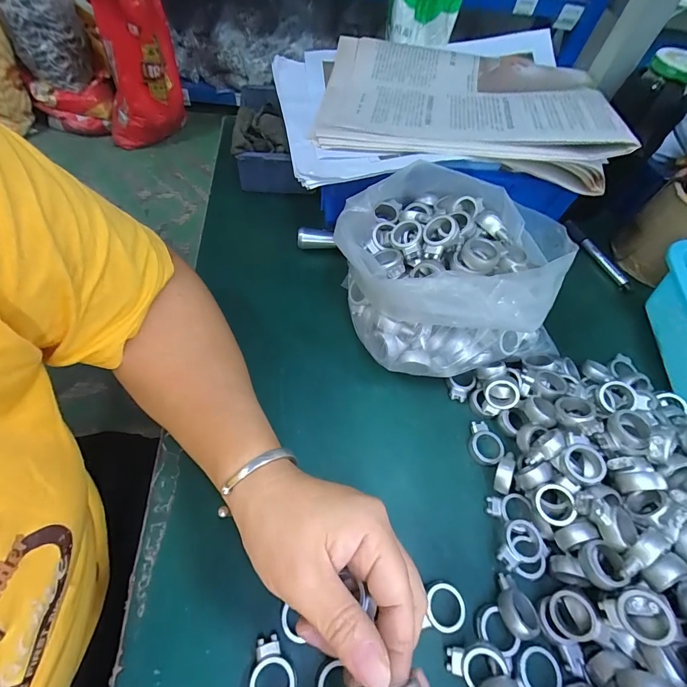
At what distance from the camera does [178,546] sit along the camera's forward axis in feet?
0.83

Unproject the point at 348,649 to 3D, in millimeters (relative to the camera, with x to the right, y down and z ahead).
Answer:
(2, 133, 170)

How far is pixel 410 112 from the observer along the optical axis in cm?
35.5

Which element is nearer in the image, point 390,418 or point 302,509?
point 302,509

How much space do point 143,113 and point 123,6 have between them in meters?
0.51

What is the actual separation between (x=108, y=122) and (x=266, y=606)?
264.1cm

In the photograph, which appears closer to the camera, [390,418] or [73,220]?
[73,220]

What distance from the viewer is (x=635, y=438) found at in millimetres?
263

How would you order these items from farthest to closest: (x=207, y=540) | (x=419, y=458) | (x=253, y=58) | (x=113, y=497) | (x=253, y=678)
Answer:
1. (x=253, y=58)
2. (x=113, y=497)
3. (x=419, y=458)
4. (x=207, y=540)
5. (x=253, y=678)

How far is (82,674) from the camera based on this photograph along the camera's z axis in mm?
314

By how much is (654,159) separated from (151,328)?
574mm

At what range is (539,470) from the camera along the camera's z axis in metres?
0.28

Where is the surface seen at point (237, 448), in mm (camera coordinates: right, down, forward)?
(-63, 62, 223)

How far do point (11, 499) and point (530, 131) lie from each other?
1.451 ft

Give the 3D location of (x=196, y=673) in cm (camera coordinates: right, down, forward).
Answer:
(-8.6, 19.2, 22.5)

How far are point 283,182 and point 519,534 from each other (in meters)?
0.41

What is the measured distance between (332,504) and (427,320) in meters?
0.14

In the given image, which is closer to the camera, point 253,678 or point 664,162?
point 253,678

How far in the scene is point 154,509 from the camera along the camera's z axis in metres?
0.26

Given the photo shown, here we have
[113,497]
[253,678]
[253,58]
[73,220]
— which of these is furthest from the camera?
[253,58]

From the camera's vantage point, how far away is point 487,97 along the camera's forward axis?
372 millimetres

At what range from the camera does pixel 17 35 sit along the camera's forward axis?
1794mm

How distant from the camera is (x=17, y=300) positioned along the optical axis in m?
0.17
